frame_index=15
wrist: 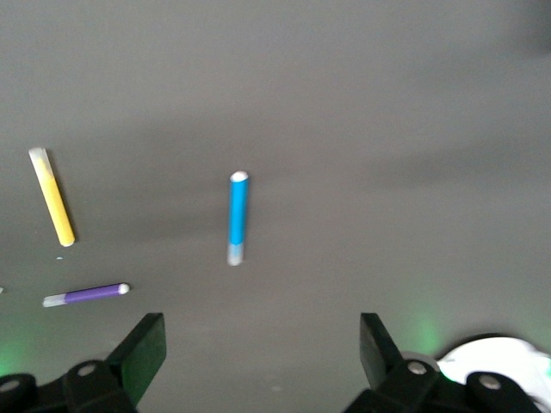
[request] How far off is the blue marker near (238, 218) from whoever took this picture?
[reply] 39.4 cm.
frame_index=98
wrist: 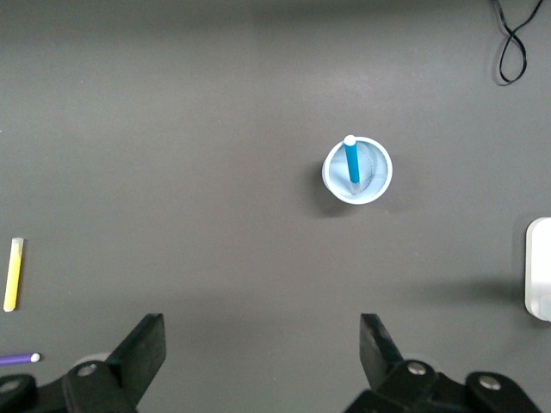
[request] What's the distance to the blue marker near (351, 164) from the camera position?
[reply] 45.9 cm.
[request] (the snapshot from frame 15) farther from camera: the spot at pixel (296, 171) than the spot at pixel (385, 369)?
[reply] Yes.
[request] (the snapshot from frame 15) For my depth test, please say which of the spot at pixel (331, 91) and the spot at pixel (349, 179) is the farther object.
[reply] The spot at pixel (349, 179).
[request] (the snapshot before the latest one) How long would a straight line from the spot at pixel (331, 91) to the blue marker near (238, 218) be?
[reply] 17.6 cm.
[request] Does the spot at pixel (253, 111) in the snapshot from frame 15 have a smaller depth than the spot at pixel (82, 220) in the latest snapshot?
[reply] Yes.
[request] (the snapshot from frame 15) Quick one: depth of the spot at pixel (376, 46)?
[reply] 30.1 cm.
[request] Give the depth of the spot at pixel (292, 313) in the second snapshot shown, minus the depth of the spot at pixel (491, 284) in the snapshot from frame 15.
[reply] 10.3 cm.
